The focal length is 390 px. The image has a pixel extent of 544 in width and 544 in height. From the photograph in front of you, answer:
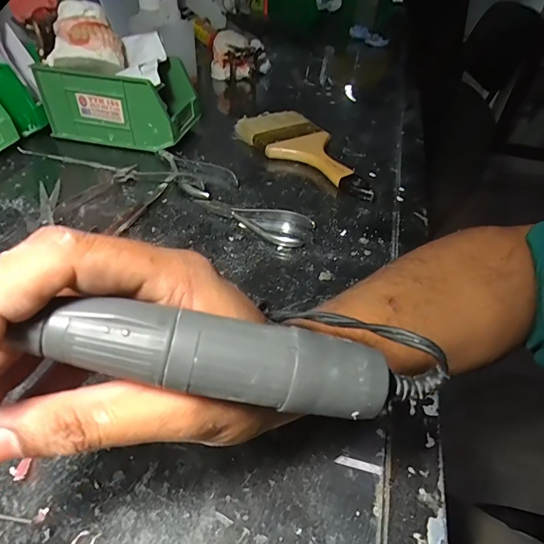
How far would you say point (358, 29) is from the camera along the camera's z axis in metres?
1.083

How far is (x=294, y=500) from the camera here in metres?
0.207

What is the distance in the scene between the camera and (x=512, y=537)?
39.4cm

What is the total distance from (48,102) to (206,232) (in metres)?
0.288

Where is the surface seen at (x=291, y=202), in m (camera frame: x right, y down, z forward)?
(0.022, -0.077, 0.428)

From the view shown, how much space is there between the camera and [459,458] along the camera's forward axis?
3.231 feet

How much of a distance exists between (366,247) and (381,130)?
0.306 meters

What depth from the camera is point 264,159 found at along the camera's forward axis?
19.87 inches

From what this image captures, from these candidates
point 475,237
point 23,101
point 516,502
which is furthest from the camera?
point 516,502

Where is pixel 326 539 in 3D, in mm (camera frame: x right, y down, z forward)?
(27, 135, 196)

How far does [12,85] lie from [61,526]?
1.564ft

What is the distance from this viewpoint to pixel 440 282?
0.798 ft

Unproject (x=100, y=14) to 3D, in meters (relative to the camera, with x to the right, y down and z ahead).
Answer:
(-0.197, -0.296, 0.447)

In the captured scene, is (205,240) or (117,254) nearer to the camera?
(117,254)

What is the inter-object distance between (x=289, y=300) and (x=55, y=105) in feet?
1.297

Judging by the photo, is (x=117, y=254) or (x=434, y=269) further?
(x=434, y=269)

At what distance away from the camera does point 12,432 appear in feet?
0.392

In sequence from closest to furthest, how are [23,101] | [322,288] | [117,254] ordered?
1. [117,254]
2. [322,288]
3. [23,101]

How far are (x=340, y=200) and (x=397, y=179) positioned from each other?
0.313ft

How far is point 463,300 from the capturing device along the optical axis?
0.789 feet

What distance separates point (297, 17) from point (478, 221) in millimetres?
1597

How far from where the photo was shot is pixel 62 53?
1.397 ft

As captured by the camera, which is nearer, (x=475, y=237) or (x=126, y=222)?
(x=475, y=237)
